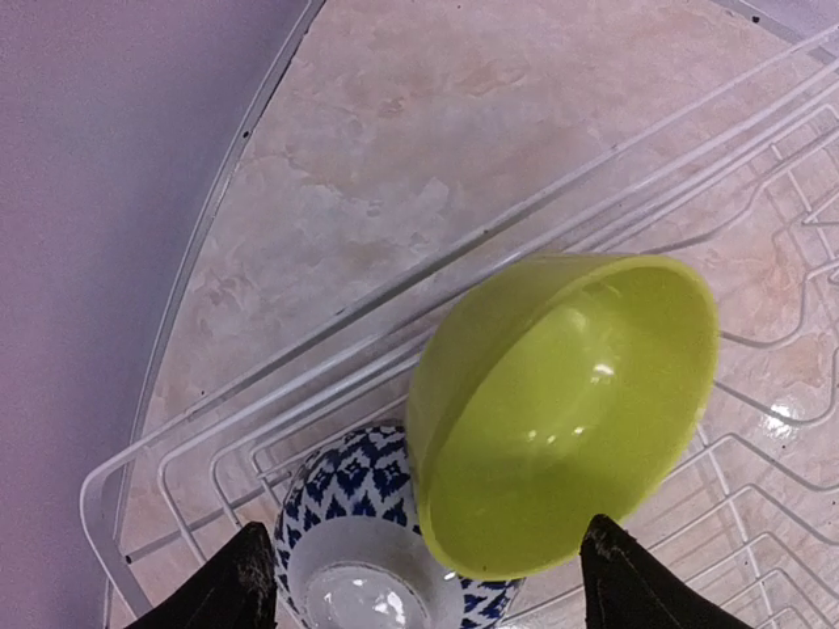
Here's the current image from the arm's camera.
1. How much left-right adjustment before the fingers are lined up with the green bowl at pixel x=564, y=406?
Right 2.0 inches.
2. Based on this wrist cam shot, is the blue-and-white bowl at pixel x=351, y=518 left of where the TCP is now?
Yes.
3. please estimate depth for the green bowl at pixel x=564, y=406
Around 6.3 inches.
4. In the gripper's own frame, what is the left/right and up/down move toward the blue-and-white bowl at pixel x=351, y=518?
Left 1.0 inches, down 1.6 inches.
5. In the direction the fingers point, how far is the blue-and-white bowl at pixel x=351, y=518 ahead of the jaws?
Around 1.6 inches.
